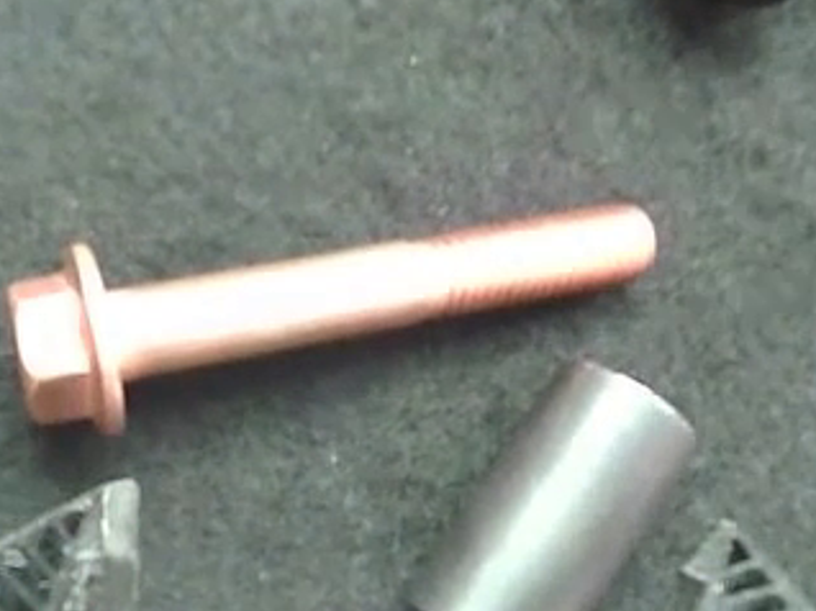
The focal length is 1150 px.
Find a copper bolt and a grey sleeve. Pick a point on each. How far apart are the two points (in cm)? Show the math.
Copper bolt: pixel (322, 306), depth: about 14.7 cm
Grey sleeve: pixel (552, 522), depth: about 13.7 cm
Difference in the image plane: about 3.7 cm
Depth difference = 14.7 - 13.7 = 1.0 cm
Straight-line distance = sqrt(difference in the image plane^2 + depth difference^2) = sqrt(3.7^2 + 1.0^2) = 3.8 cm
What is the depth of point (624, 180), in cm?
16.4
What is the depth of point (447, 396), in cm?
15.8
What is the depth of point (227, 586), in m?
0.151
